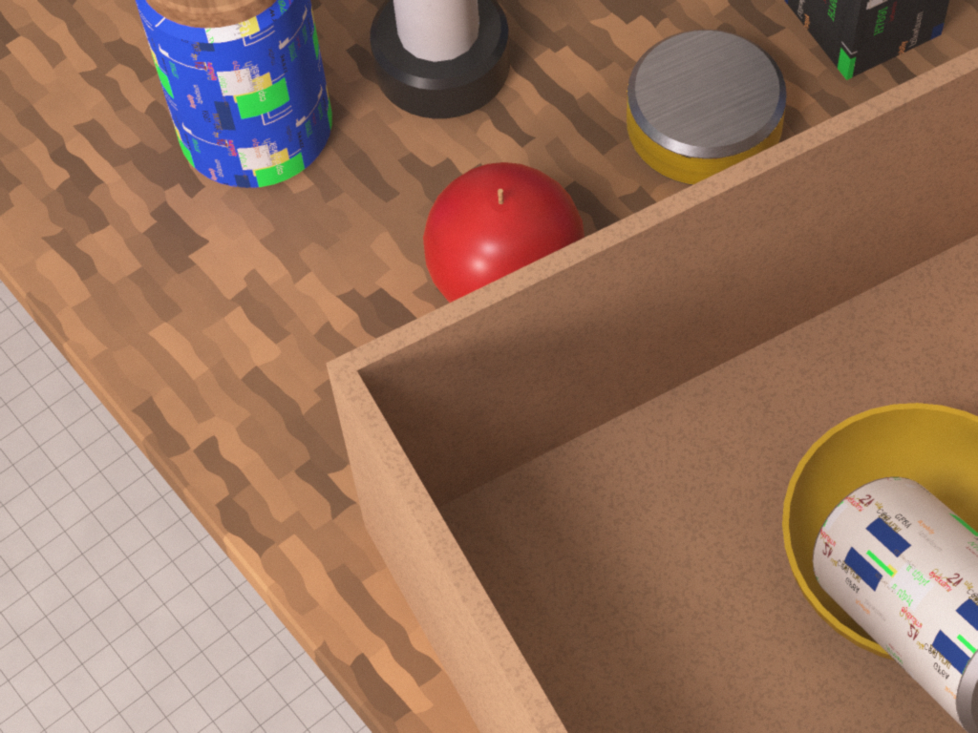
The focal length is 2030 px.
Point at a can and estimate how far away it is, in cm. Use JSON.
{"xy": [704, 104], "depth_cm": 108.2}
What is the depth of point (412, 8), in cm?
106.8
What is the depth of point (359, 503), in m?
0.986
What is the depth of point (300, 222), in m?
1.099
